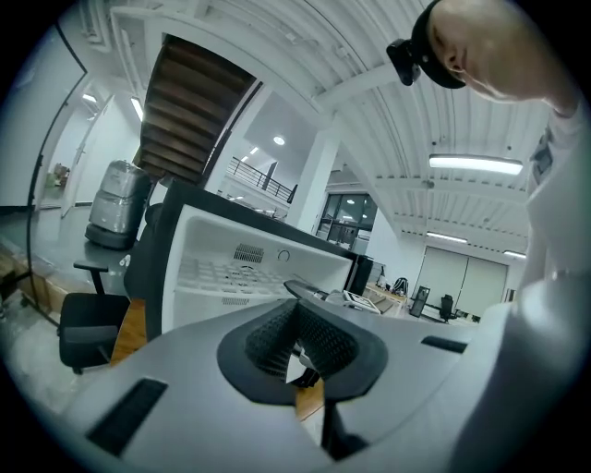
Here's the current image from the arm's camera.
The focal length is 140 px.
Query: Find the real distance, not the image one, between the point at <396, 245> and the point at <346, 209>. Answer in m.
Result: 2.70 m
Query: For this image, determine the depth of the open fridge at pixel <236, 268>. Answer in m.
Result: 0.34 m
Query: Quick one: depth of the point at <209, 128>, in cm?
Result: 148 cm
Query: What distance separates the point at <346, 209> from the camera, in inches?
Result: 245 in
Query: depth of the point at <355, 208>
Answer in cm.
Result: 599 cm
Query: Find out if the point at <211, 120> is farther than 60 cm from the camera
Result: Yes
